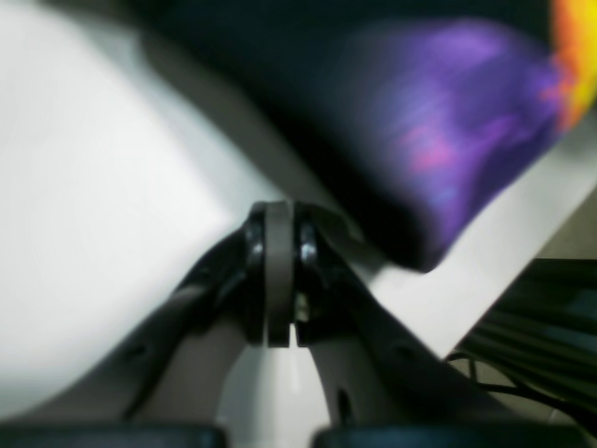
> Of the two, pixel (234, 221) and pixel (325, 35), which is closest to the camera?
Pixel (325, 35) is the nearer one.
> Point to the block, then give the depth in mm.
This photo doesn't show any block.
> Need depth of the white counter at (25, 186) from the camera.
That's 108 mm.
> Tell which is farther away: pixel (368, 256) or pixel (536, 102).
Pixel (368, 256) is further away.
